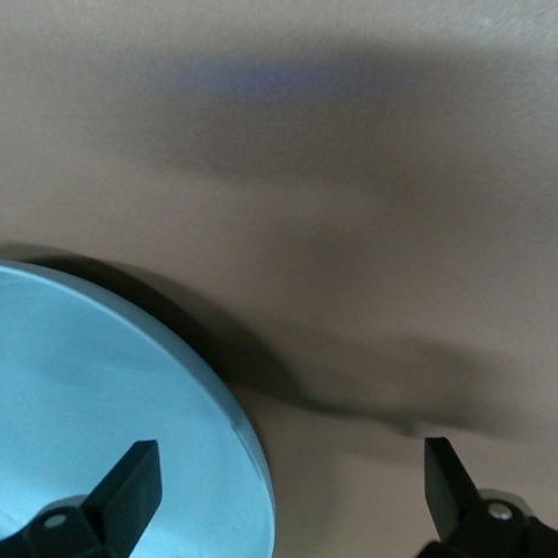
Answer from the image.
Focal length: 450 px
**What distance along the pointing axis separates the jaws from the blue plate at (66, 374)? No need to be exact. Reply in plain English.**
In the pointing direction, the distance still to close between the jaws and the blue plate is 35 millimetres.

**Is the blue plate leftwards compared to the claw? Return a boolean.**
True

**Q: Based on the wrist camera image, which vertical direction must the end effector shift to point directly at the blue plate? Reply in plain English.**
In image space, the end effector points at the blue plate after moving up.

